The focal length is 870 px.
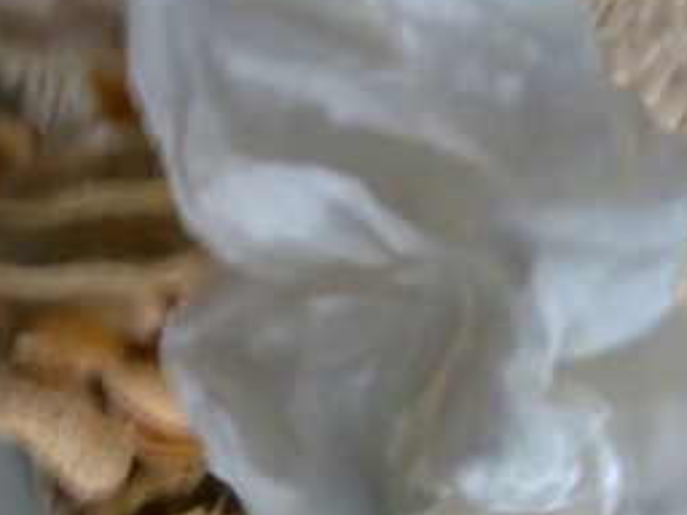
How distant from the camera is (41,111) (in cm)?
11.4

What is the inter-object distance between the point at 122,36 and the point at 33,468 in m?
0.064

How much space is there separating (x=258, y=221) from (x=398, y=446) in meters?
0.028

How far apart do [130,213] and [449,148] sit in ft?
0.138

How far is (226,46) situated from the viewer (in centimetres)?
9.6

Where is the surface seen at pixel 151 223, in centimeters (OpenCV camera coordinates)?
(-2.4, -0.4, 11.3)

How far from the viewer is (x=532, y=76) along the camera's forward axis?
98 millimetres

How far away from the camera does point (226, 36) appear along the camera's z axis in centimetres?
9.7

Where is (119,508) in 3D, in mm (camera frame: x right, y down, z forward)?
(-33, 38, 132)

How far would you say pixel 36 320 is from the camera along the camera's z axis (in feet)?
0.393

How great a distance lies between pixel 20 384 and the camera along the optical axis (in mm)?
120

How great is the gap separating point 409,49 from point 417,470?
46mm

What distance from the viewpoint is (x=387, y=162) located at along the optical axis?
0.312 feet

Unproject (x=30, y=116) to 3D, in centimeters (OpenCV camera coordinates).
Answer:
(-4.0, -1.8, 11.4)

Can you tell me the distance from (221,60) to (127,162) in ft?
0.070

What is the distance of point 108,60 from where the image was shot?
0.355 ft

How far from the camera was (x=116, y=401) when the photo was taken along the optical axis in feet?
0.411
